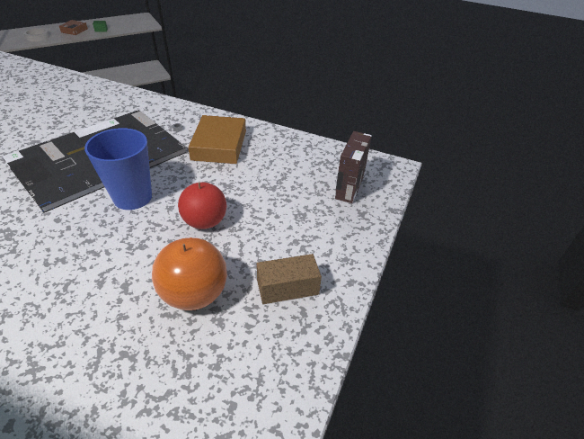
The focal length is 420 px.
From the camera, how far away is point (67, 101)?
0.84 meters

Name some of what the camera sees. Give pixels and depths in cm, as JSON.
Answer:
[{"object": "box", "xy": [288, 278], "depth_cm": 48.4}, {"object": "book", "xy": [69, 166], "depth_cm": 66.6}]

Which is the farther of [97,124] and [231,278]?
[97,124]

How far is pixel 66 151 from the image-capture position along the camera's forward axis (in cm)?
69.6

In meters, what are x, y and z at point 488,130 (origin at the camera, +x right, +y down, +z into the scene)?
(1.137, -0.512, 2.422)

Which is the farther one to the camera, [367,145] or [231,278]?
[367,145]

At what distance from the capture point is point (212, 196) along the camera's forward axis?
558 mm

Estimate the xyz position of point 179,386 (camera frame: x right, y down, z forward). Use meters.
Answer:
(-0.116, 0.171, 0.423)

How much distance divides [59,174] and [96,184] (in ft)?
0.21

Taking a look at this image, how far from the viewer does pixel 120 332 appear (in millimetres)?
467

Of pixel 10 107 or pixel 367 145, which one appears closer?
pixel 367 145

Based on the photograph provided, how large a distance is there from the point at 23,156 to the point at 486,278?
1.54 m

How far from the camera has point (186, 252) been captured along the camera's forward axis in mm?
454

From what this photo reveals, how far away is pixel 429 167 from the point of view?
213.4cm

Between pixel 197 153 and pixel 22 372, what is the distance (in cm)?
39.7

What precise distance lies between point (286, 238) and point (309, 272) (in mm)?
101

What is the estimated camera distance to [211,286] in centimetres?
45.5

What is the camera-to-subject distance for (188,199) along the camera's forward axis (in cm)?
55.3
